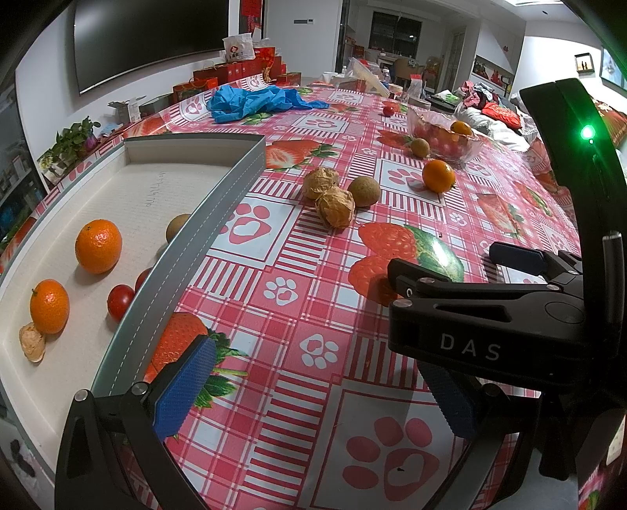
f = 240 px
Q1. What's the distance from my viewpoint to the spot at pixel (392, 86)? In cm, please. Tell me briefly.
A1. Looks like 100.5 centimetres.

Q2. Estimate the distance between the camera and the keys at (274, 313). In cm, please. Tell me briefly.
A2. I can't spot any keys.

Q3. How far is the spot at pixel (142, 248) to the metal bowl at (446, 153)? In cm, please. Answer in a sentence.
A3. I can't tell, because I don't see any metal bowl.

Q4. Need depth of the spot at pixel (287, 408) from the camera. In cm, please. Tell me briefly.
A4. The camera is 9.7 centimetres from the spot at pixel (287, 408).

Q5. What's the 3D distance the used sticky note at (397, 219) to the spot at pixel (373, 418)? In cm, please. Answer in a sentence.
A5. I'd need a view that shows the used sticky note, and this one doesn't.

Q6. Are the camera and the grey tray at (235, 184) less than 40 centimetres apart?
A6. yes

